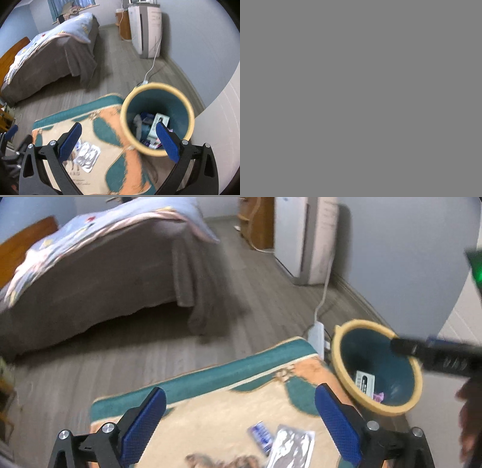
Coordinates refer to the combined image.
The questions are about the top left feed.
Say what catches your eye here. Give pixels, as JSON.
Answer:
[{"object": "white box", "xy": [154, 128]}]

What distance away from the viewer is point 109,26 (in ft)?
7.467

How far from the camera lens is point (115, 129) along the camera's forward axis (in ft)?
0.946

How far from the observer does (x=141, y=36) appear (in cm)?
69.9

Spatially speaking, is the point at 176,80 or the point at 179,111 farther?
the point at 176,80

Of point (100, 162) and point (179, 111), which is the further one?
point (179, 111)

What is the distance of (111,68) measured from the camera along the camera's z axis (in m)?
0.864

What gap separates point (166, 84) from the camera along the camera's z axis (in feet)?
2.162

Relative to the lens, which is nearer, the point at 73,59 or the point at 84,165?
the point at 84,165

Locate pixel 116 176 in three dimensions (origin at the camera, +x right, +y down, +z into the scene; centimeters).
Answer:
(-0.7, 23.1, 19.8)

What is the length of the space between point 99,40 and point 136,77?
1282 mm

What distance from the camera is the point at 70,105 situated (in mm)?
684

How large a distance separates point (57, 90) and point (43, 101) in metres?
0.225

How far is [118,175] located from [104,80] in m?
0.708

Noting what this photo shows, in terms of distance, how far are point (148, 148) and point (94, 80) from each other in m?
0.726

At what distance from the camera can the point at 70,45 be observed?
49.9 cm

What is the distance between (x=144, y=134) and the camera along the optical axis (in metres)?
0.411

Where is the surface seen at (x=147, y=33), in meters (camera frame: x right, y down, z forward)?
(0.263, -0.592, 0.667)
